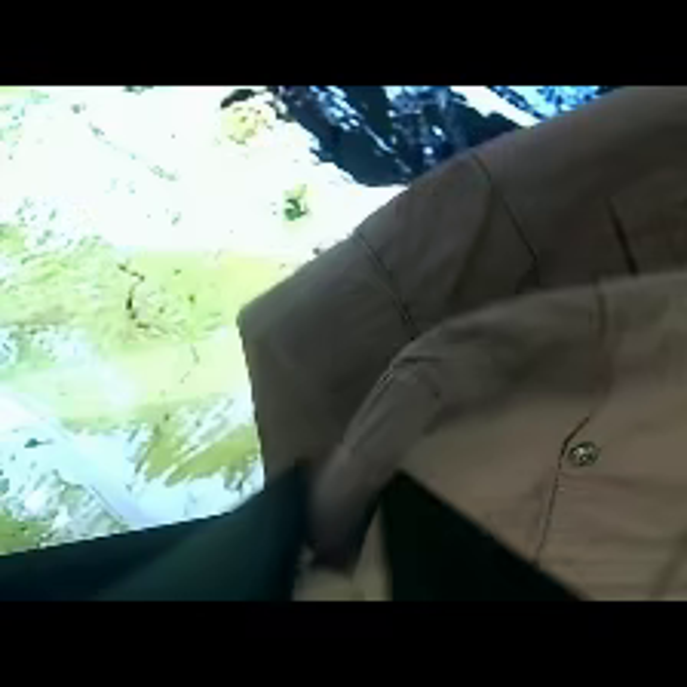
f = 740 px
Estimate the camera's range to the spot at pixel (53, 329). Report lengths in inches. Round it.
8 inches.
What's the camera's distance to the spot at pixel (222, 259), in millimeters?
200 millimeters.
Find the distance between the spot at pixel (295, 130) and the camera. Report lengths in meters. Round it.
0.19 meters.
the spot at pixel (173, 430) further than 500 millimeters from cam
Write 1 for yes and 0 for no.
0
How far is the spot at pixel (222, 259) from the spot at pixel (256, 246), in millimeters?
10 millimeters.
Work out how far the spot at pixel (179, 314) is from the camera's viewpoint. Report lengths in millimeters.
205 millimeters.
